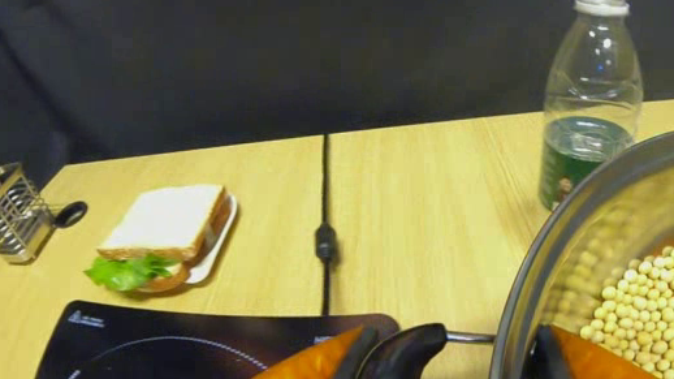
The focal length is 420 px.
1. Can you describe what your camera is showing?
A wooden table holds a sandwich on a white plate, a black cooktop, a clear plastic bottle, a utensil holder and a metal pan of pale round beans, with my orange and black gripper at the pan's handle.
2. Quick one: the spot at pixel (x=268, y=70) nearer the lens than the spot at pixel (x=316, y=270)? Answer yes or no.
No.
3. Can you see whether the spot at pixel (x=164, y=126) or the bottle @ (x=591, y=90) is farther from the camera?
The spot at pixel (x=164, y=126).
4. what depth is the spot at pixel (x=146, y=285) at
32.2 centimeters.
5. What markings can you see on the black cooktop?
It has a thin pale curved line and small white printed symbols near its corner.
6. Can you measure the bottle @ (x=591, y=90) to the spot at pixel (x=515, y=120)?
29.9 centimeters.
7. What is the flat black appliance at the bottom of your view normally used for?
Heating and cooking food.
